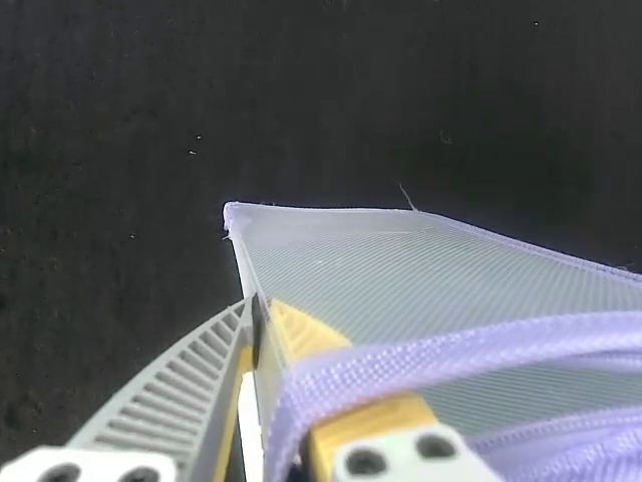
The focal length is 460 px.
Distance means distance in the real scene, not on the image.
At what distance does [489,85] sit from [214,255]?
0.211 metres

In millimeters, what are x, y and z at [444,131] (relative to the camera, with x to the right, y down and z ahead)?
(89, -69, 300)

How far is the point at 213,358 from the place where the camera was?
0.360 ft

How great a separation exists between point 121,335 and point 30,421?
7.2cm

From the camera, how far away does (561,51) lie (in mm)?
311

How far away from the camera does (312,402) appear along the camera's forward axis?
0.298ft

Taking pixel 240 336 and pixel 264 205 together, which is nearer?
pixel 240 336

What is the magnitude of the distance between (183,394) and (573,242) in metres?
0.307

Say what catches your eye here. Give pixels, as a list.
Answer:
- purple mesh pouch (421, 280)

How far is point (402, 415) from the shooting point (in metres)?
0.089

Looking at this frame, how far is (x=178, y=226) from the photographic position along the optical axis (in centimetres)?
27.6

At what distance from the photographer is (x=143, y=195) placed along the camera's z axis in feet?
0.895

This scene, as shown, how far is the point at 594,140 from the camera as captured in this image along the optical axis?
31.8cm

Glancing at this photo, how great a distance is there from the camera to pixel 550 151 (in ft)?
1.027

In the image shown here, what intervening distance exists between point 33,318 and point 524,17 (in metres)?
0.363

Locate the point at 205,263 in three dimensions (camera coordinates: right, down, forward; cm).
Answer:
(-6.4, 1.7, 28.0)

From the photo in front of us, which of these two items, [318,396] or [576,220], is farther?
[576,220]
